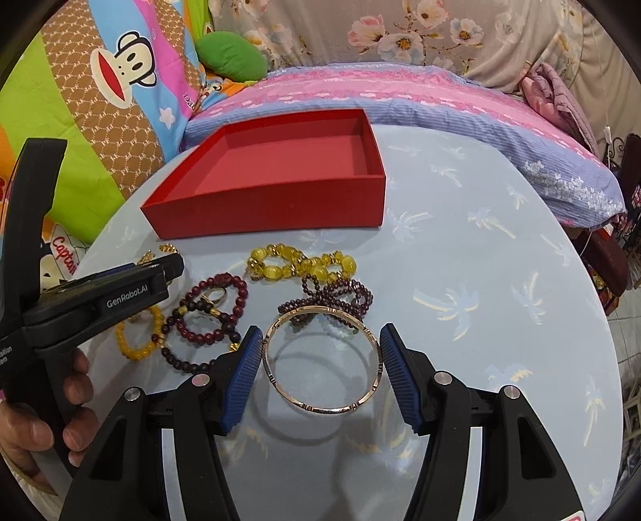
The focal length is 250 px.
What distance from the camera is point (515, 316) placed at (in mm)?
142

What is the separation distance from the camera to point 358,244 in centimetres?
20.3

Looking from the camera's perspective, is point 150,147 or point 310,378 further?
point 150,147

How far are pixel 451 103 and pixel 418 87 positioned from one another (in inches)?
8.08

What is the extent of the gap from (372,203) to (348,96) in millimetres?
424

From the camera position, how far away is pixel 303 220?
20.9 cm

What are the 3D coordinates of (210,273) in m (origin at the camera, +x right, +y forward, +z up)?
(-0.097, 0.201, -0.004)

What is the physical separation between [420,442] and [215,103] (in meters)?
0.869

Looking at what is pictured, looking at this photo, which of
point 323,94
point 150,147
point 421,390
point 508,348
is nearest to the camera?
point 421,390

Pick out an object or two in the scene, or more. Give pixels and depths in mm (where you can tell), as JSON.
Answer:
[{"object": "thin rose-gold bangle", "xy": [321, 409]}, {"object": "chunky yellow bracelet", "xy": [301, 263]}, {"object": "garnet bead strand", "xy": [341, 293]}, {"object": "round light-blue table", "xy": [481, 321], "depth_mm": 146}]

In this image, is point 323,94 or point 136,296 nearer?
point 136,296

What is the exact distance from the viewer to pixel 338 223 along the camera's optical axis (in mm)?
210

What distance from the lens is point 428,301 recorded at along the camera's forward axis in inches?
6.39

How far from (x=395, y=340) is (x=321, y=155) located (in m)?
0.288

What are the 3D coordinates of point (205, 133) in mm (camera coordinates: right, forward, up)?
(-277, 481, 325)

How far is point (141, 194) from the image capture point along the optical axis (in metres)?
0.337

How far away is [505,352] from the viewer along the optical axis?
0.128 m

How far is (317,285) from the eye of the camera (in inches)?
6.60
